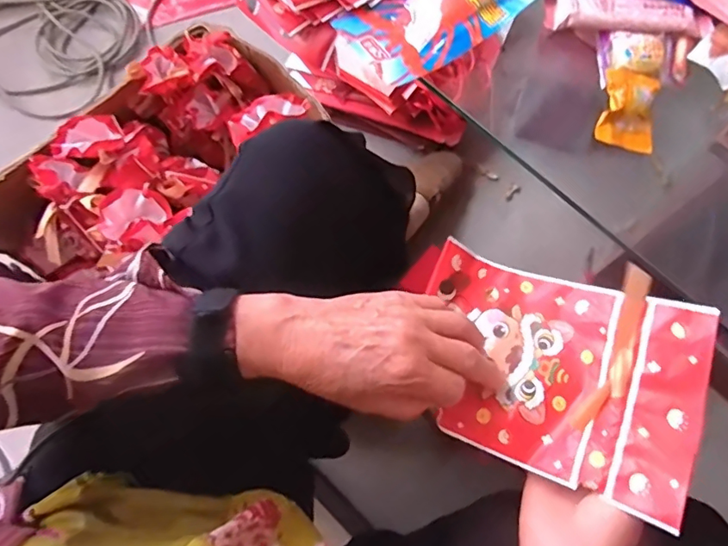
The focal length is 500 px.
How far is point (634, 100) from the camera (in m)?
0.398
